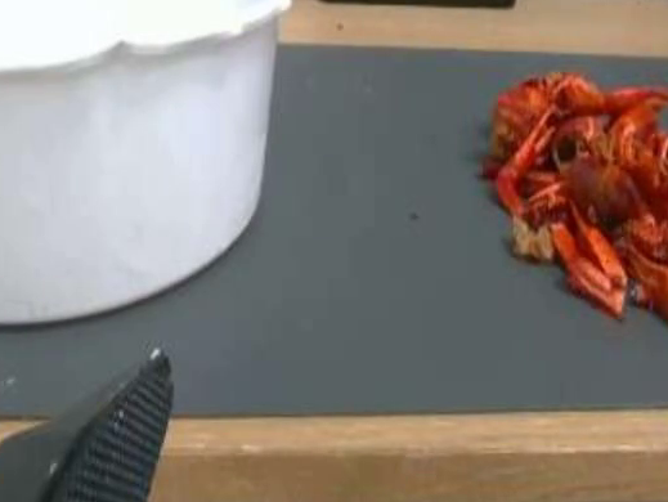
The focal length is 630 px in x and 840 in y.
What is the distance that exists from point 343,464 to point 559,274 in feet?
0.454

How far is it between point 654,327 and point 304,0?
1.690ft

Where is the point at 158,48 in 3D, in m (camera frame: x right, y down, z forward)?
(-0.059, -0.052, 0.221)

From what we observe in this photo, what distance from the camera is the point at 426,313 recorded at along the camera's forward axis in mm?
272

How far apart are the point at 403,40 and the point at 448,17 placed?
0.097m

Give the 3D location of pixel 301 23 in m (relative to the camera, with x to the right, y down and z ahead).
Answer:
(-0.030, -0.165, 0.622)

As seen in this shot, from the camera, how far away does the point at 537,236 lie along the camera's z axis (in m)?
0.307

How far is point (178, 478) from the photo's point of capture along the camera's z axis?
22.0cm

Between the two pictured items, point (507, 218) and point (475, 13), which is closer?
point (507, 218)

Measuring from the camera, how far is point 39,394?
9.16 inches

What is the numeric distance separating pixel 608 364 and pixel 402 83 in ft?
0.932

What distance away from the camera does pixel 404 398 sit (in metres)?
0.234

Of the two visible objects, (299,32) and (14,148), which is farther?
(299,32)

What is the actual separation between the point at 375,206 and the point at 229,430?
0.491 feet

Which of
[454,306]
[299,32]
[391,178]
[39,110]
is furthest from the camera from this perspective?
[299,32]

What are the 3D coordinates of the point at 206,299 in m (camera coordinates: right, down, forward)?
(-0.055, 0.016, 0.277)

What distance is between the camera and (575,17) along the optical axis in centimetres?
67.5

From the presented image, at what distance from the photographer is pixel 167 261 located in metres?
0.271

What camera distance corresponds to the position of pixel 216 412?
8.96 inches

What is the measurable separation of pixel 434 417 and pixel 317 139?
0.688 ft

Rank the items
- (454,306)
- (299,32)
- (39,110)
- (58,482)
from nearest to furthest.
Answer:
(58,482) < (39,110) < (454,306) < (299,32)

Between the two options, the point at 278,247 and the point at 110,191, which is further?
the point at 278,247

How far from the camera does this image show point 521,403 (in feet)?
0.763
